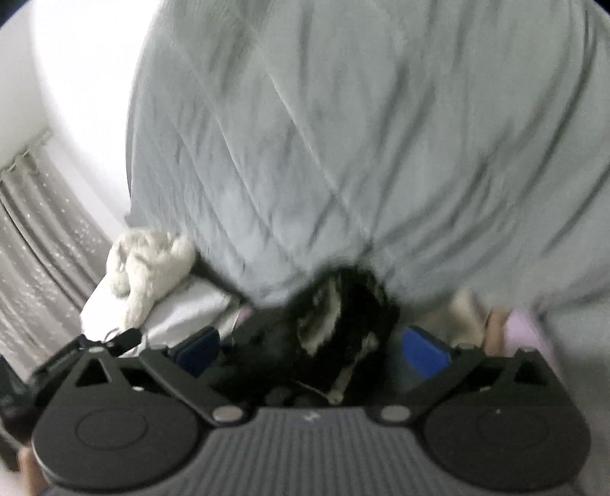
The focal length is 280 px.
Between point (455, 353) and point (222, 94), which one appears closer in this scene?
point (455, 353)

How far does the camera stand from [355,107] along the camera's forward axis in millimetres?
185

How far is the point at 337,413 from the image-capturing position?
5.6cm

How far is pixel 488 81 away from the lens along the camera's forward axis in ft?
0.375

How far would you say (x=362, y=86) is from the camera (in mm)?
171

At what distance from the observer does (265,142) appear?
274 mm

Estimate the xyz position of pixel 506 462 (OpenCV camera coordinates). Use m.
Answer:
(0.036, 0.037, 0.033)

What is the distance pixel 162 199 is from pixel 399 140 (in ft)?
2.172

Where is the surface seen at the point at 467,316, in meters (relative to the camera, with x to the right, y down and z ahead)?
(0.131, 0.044, 0.208)

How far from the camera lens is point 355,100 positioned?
7.13 inches

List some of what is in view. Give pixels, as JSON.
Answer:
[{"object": "curtain", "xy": [42, 260]}]

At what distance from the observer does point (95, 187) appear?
1.781 meters

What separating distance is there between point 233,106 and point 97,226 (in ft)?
8.209

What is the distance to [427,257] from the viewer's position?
22.0 centimetres

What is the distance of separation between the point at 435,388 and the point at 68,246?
107.30 inches

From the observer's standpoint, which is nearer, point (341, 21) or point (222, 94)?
point (341, 21)

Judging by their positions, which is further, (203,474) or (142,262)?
(142,262)

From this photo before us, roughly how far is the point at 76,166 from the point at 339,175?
2.776 meters
